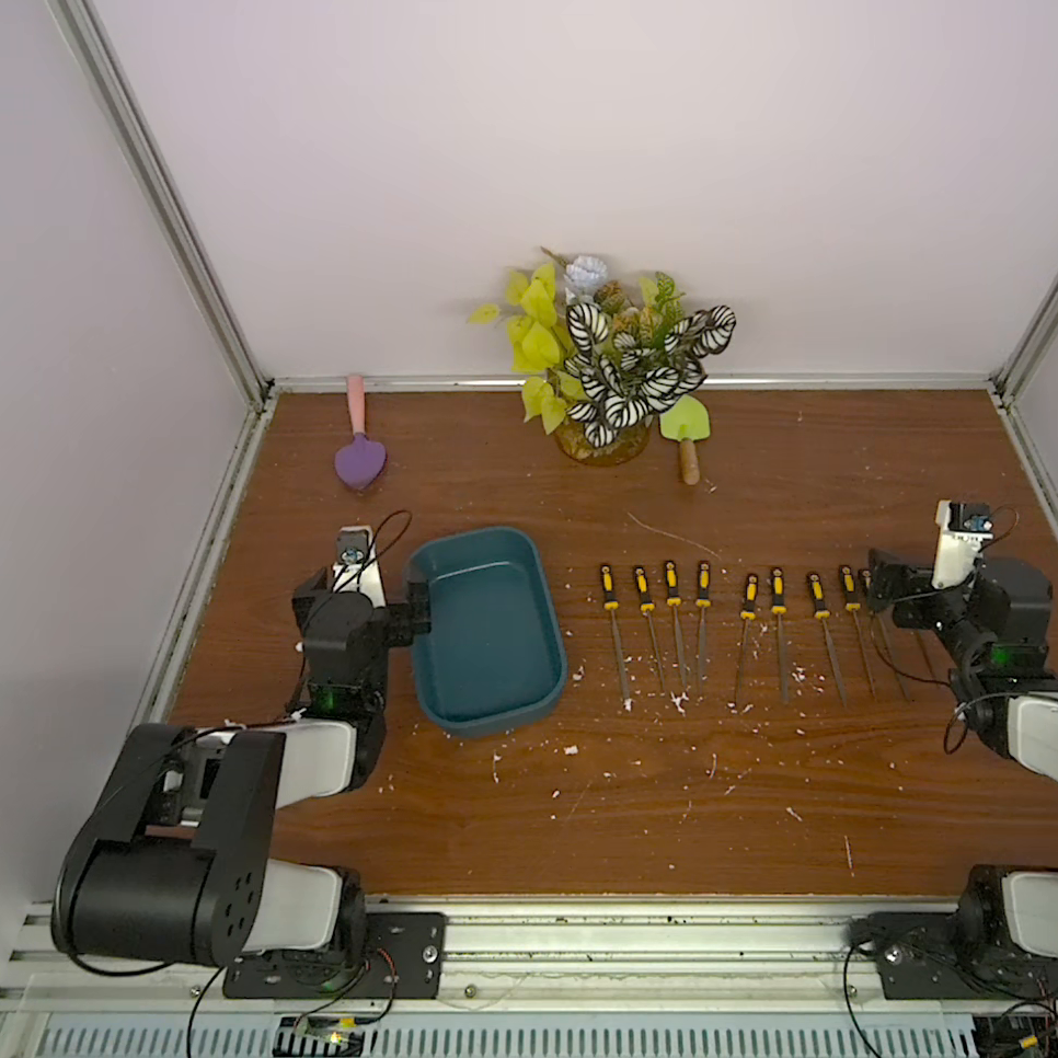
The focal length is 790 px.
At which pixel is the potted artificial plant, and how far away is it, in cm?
(597, 359), 90.1 cm
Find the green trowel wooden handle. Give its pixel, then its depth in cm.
(689, 423), 119.3 cm
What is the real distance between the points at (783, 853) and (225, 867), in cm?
57.8
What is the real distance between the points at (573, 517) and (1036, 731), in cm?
60.8
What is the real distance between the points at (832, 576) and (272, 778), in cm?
73.7
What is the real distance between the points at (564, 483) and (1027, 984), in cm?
74.1
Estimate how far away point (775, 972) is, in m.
0.747
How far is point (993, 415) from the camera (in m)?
1.210
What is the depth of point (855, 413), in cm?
120.6
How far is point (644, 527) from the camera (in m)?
1.074
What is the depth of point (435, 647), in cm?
95.7
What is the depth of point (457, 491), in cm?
112.4
